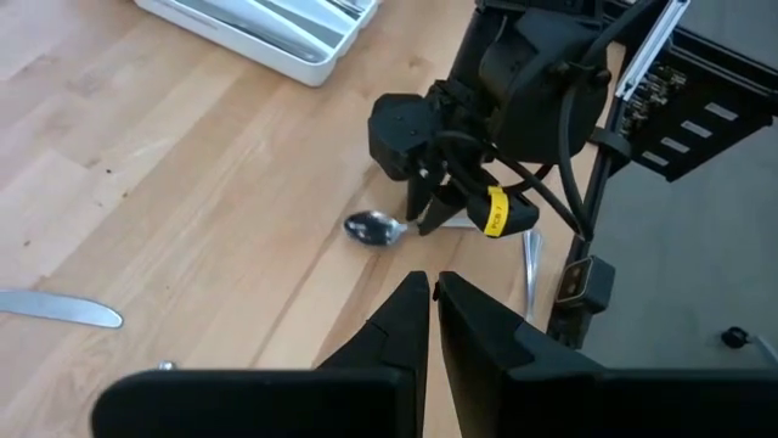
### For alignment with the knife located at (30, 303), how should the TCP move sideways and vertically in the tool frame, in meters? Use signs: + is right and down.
-0.310, +0.118

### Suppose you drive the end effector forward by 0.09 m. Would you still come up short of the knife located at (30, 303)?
yes

